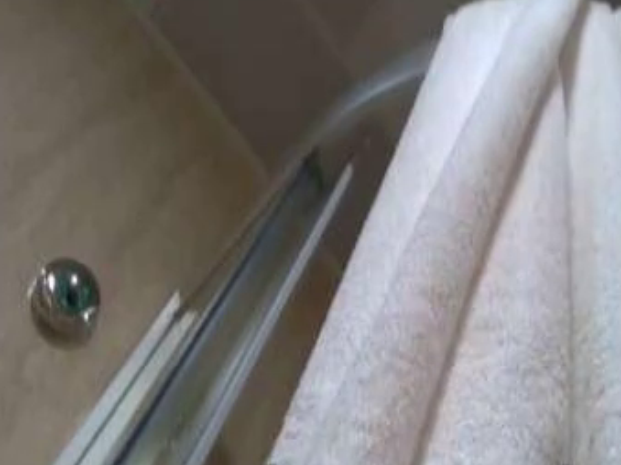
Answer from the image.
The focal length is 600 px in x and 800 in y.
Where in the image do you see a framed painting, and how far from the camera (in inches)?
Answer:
There isn't a framed painting in this view.
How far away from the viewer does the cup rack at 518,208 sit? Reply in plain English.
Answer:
I can't find the cup rack in this picture.
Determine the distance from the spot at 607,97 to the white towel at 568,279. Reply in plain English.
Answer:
~7.0 inches
